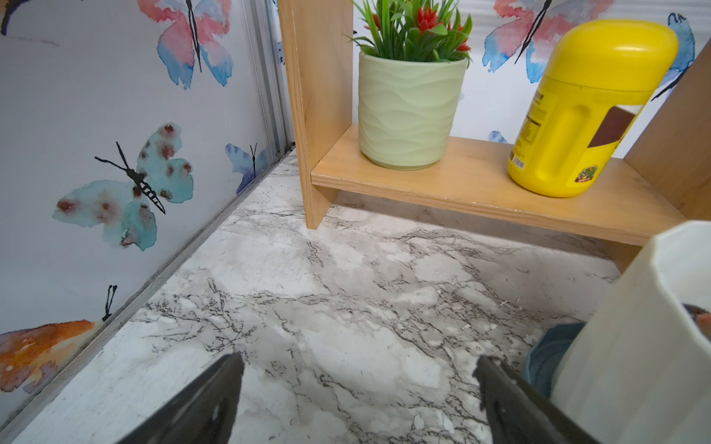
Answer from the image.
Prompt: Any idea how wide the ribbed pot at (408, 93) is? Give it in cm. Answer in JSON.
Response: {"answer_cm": 9.1}

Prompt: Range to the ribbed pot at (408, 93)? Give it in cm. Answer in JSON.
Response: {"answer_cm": 21.2}

